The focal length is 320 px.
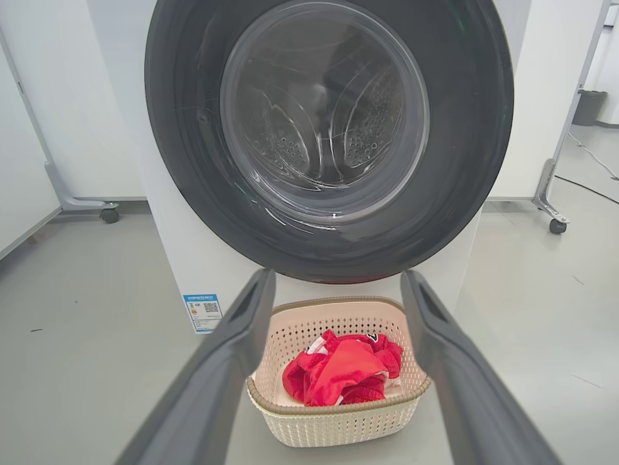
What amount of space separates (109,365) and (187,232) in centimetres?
36.0

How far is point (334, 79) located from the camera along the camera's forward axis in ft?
1.58

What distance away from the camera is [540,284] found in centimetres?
82.1

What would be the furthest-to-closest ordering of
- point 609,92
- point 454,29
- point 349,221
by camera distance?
point 609,92 > point 349,221 > point 454,29

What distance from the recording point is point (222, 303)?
0.66 m

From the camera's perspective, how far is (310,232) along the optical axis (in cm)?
53.4

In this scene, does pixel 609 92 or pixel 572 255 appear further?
pixel 609 92

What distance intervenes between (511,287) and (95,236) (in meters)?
1.38

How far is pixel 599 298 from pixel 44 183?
5.883 feet

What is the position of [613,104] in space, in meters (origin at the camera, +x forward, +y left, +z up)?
(2.384, -2.647, 1.119)

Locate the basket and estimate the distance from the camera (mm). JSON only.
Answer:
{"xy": [343, 429], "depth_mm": 422}

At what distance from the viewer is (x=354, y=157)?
1.772 ft

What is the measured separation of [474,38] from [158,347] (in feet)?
2.61

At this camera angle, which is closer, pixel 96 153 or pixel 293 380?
pixel 293 380

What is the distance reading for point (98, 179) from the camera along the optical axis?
4.054ft

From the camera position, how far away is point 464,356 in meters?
0.06

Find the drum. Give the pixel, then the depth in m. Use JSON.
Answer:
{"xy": [350, 123], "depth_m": 0.515}

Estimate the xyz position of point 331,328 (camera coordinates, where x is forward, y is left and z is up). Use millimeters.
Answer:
(620, -44, -190)

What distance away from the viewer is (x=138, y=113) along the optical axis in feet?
1.54
